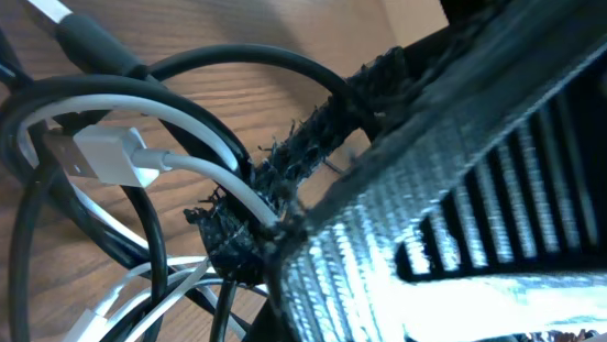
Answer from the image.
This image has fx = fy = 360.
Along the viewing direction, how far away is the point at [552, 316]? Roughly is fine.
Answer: The point at [552, 316] sits 5 centimeters from the camera.
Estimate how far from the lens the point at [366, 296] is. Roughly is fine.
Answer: From the lens, the point at [366, 296] is about 4 centimeters away.
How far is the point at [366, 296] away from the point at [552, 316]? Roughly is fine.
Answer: The point at [366, 296] and the point at [552, 316] sit about 3 centimeters from each other.
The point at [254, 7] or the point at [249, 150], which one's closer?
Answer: Of the point at [249, 150] and the point at [254, 7], nearest the camera position is the point at [249, 150].
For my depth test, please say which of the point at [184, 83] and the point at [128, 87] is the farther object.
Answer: Of the point at [184, 83] and the point at [128, 87], the more distant from the viewpoint is the point at [184, 83].
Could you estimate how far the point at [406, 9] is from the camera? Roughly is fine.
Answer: Looking through the camera, the point at [406, 9] is about 92 centimeters away.
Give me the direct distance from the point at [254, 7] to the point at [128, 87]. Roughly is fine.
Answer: The Euclidean distance from the point at [254, 7] to the point at [128, 87] measures 30 centimeters.
